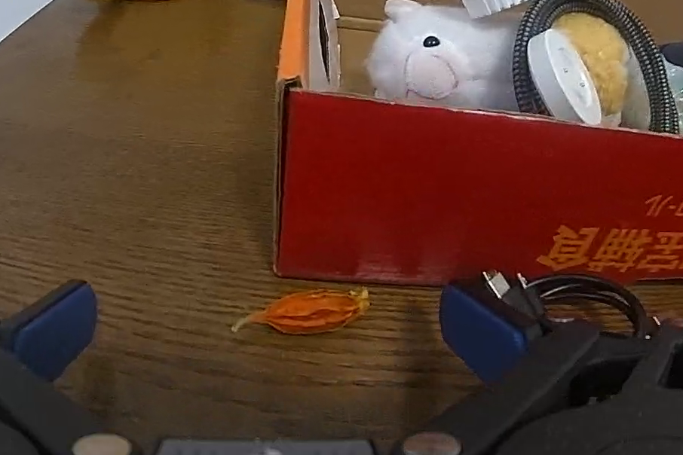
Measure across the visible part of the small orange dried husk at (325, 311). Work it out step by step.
Actual size ~ 3.6 cm
Endpoints: (247, 315), (368, 309)
Size in the image = sqrt((368 - 247)**2 + (315 - 309)**2) = 121 px
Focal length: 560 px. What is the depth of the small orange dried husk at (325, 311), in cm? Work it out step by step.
Depth = focal length * actual size / size in the image = 560 * 3.6 / 121 = 16.7 cm
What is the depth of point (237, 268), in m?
0.187
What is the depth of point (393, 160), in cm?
14.8
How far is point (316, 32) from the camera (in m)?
0.221
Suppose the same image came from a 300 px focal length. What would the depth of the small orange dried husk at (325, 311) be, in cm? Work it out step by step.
Depth = focal length * actual size / size in the image = 300 * 3.6 / 121 = 8.9 cm
